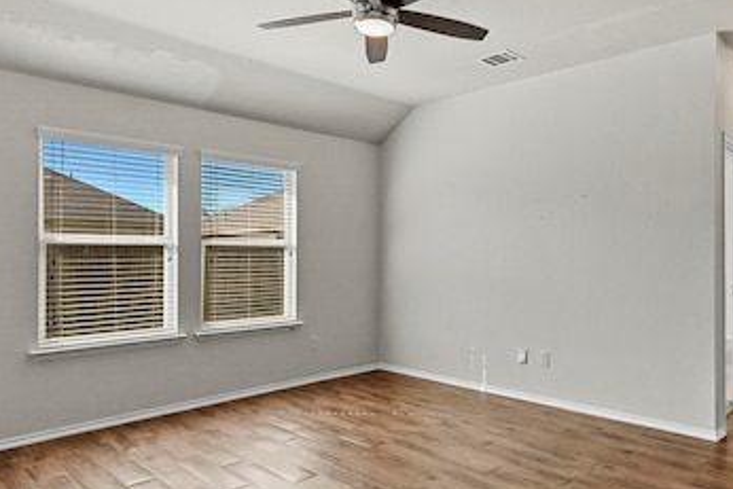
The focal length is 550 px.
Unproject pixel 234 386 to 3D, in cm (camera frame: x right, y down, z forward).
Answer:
(-114, 129, 522)

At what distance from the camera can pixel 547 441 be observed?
3630 mm

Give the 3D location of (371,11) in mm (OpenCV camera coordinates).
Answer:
(54, -1171, 2827)

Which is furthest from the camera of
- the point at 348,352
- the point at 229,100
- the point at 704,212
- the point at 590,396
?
the point at 348,352

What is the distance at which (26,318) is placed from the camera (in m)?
4.27

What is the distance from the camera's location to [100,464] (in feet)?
12.1

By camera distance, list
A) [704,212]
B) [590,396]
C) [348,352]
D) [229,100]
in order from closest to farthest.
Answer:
[704,212], [590,396], [229,100], [348,352]

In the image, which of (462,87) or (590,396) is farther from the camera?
(462,87)

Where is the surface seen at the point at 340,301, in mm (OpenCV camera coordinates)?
(-226, 619, 5999)

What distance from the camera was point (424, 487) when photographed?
3.04 metres

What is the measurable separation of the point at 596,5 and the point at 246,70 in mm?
2782

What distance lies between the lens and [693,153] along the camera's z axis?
3.59 meters

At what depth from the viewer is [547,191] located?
459 centimetres

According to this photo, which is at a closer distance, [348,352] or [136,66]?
[136,66]

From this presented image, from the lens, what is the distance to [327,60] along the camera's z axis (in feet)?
15.0

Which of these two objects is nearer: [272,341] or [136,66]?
[136,66]

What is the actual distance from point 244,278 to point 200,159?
3.79 feet

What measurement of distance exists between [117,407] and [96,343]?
534 mm

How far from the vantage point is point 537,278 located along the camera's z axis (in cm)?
465

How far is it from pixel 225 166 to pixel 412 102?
6.46ft

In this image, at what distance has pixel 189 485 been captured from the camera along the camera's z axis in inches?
129

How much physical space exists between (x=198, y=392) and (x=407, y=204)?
2.73 metres

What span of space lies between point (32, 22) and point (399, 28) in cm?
226
